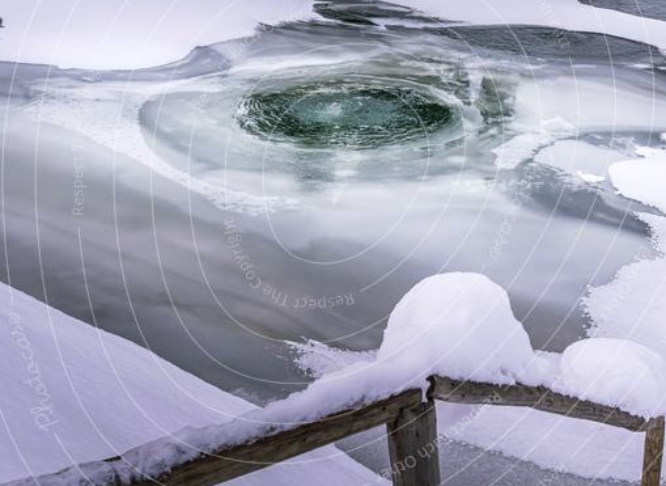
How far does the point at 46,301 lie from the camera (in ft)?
21.0

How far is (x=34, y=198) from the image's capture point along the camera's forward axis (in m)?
8.10

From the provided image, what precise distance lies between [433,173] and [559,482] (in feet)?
13.5

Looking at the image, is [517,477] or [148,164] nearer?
[517,477]

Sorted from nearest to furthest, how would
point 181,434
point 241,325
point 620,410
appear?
point 181,434 → point 620,410 → point 241,325

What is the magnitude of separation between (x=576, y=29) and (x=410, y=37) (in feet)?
8.66

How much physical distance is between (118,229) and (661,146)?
536 centimetres

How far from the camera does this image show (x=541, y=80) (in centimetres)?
1169

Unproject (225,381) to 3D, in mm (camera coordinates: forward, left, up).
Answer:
(5822, 631, -815)

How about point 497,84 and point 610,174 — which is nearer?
point 610,174

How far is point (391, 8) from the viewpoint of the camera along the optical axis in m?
15.8

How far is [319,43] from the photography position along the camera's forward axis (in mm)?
13175

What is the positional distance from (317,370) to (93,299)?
166cm

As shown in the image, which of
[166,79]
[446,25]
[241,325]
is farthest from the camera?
[446,25]

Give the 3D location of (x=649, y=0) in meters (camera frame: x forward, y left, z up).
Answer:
(16.92, -5.53, 4.23)

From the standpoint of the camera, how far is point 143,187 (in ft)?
27.5

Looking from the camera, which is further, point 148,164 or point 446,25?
point 446,25

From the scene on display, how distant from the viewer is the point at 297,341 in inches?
248

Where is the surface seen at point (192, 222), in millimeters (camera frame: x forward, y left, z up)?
(7803, 1111, 167)

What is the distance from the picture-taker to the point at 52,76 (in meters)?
11.4

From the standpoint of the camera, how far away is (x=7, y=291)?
6293 mm

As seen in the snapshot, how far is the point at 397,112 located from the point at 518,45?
3.84 meters

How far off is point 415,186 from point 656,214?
2.03 meters
